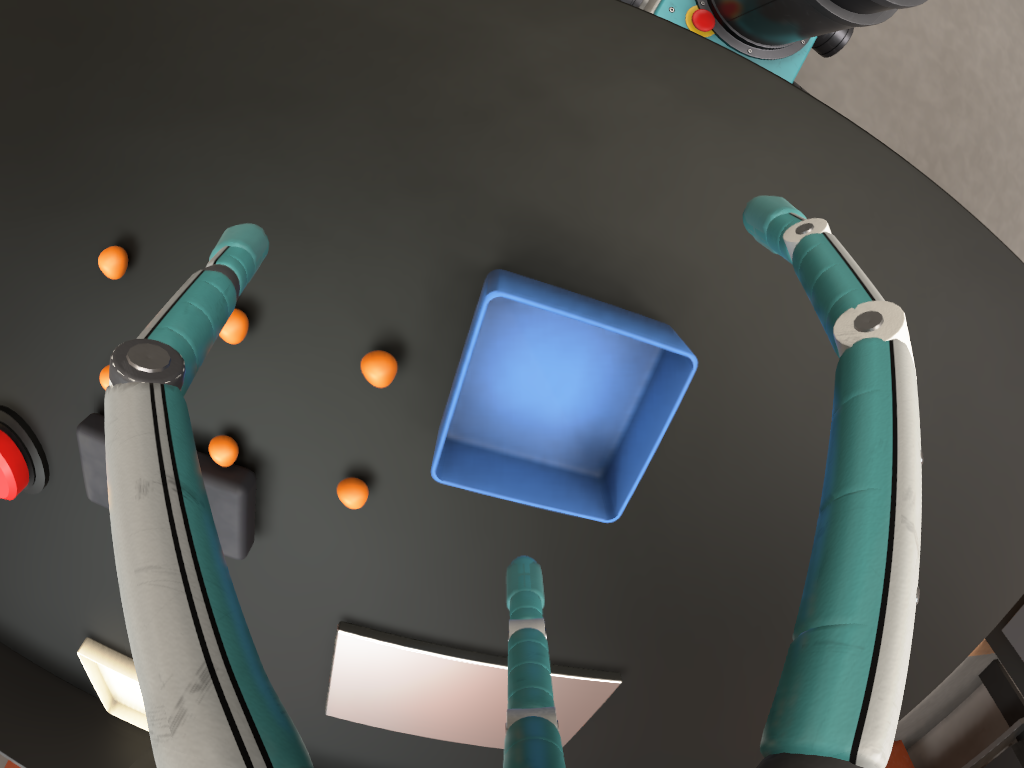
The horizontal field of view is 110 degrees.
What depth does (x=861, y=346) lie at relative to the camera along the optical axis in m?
0.074

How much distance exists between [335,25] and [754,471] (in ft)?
1.331

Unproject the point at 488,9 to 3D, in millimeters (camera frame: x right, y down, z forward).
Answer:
(-13, -200, 236)

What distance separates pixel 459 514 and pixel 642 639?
22.9 cm

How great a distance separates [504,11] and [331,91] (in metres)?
0.104

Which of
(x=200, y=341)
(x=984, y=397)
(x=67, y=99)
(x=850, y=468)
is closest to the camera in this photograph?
(x=850, y=468)

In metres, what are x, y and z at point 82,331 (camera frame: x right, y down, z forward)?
(-0.323, -0.039, 0.308)

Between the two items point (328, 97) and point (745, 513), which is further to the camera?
point (745, 513)

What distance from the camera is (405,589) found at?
41.3 cm

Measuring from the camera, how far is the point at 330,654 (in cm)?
45.8

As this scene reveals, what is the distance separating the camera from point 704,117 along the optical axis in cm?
26.2

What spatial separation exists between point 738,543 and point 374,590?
306 mm

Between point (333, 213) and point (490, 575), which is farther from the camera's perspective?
point (490, 575)

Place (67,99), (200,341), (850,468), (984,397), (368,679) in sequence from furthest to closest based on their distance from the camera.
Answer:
(368,679) > (984,397) > (67,99) > (200,341) > (850,468)

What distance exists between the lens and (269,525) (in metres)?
0.383

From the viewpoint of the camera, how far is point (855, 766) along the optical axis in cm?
3.4

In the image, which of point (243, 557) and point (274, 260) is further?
point (243, 557)

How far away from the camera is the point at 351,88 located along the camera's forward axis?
253 mm

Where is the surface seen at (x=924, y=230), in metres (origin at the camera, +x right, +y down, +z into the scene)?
(0.291, -0.108, 0.286)

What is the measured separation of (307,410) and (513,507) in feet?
0.524

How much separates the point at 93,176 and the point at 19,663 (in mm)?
852

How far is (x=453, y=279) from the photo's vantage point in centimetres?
30.3

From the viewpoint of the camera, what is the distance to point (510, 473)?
1.089ft
